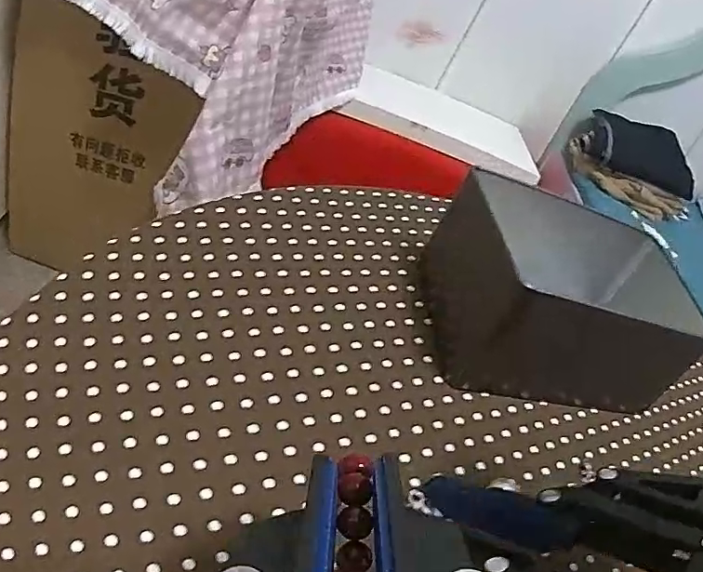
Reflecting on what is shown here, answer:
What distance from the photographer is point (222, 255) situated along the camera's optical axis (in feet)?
0.909

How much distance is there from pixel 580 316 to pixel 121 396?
0.194 metres

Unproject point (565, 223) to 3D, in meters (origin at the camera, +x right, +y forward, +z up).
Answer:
(0.125, 0.321, 0.038)

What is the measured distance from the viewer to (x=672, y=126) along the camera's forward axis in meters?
1.524

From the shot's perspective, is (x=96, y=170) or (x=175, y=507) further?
(x=96, y=170)

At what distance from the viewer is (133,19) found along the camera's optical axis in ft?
2.379

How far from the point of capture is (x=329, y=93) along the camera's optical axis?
1248 millimetres

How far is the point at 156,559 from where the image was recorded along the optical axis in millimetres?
162

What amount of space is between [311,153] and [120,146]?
0.513m

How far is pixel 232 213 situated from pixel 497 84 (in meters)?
1.434

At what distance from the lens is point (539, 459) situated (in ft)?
0.835

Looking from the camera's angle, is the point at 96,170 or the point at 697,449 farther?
the point at 96,170

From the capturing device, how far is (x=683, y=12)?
4.269 ft

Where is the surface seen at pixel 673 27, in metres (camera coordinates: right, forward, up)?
(0.908, 1.338, 0.754)

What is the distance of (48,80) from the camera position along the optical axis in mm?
859

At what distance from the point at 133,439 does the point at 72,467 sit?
0.085 ft

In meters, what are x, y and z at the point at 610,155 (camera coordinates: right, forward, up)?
(0.654, 1.336, 0.339)

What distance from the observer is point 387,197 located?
375 millimetres

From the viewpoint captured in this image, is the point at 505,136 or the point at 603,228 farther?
the point at 505,136

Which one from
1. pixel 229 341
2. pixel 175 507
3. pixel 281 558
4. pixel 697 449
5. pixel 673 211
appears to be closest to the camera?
pixel 281 558

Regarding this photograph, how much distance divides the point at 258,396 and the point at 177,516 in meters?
0.063

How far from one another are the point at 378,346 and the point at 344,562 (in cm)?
15.9

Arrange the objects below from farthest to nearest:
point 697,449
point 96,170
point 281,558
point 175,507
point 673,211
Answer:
1. point 673,211
2. point 96,170
3. point 697,449
4. point 175,507
5. point 281,558
